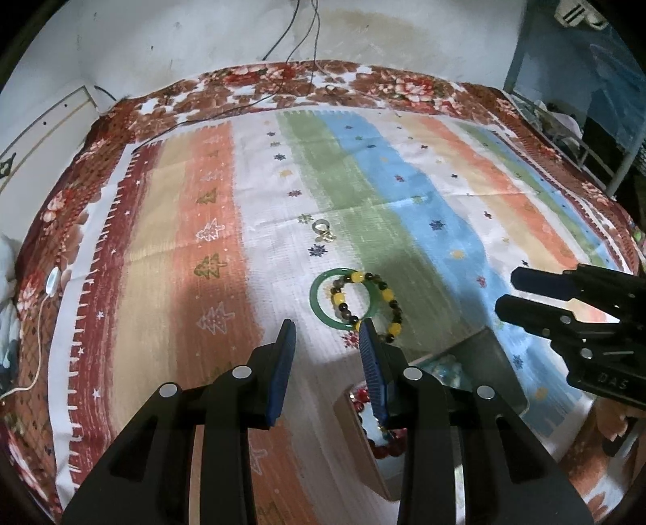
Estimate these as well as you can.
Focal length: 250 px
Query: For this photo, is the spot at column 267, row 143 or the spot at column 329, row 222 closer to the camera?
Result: the spot at column 329, row 222
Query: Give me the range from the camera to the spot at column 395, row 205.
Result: 14.6 in
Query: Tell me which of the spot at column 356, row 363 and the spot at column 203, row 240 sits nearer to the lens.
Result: the spot at column 356, row 363
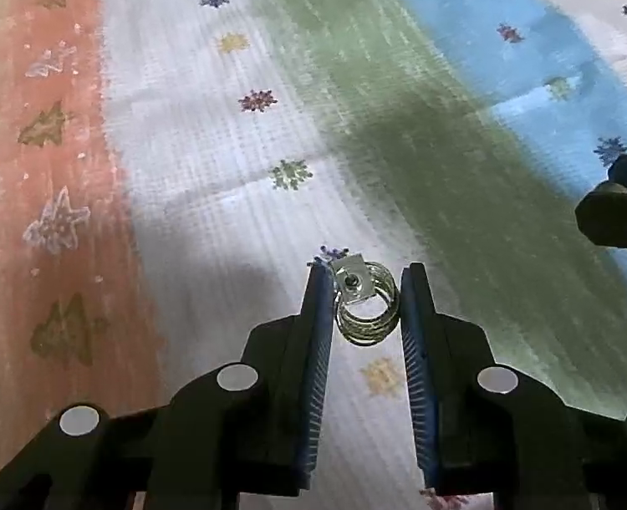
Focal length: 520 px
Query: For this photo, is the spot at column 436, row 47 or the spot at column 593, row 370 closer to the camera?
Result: the spot at column 593, row 370
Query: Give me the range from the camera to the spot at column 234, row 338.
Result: 9.1 in
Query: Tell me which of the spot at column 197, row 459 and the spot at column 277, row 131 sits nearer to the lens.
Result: the spot at column 197, row 459
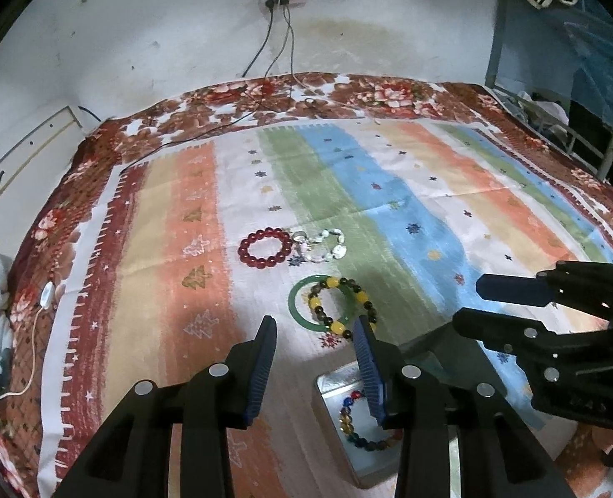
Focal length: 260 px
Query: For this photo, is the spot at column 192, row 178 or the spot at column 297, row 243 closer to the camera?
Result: the spot at column 297, row 243
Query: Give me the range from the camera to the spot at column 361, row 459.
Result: 6.5 in
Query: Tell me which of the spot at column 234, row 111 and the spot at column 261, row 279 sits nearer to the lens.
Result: the spot at column 261, row 279
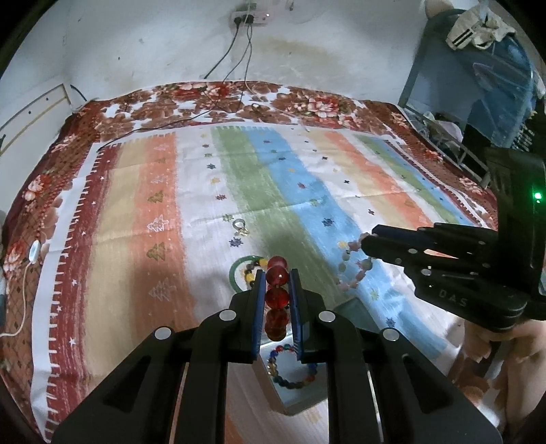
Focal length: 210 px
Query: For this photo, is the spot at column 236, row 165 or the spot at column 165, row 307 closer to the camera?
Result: the spot at column 165, row 307
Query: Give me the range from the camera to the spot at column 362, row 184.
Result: 21.9 in
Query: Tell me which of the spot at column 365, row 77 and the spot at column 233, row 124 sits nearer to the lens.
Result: the spot at column 233, row 124
